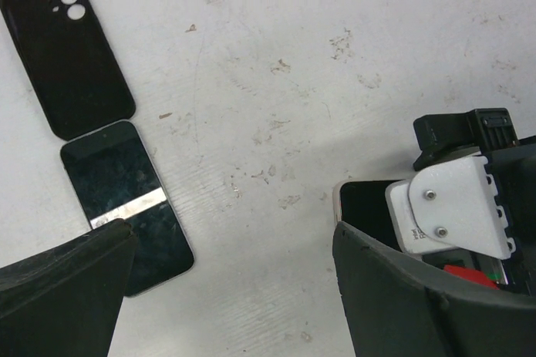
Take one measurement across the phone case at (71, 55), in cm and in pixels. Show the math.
Physical size ≈ 7.7 cm
Opposite edges: (28, 74), (107, 40)
Size in pixels = √((107 − 28)² + (74 − 40)²) = 86 px
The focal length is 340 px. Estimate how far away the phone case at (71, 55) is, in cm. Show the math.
Distance = focal length × physical size / size in pixels = 340 × 7.7 / 86 = 30.4 cm
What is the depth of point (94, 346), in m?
0.11
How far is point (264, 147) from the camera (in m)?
0.32
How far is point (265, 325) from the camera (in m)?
0.30
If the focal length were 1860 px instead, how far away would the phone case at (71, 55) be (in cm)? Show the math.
Distance = focal length × physical size / size in pixels = 1860 × 7.7 / 86 = 166.5 cm
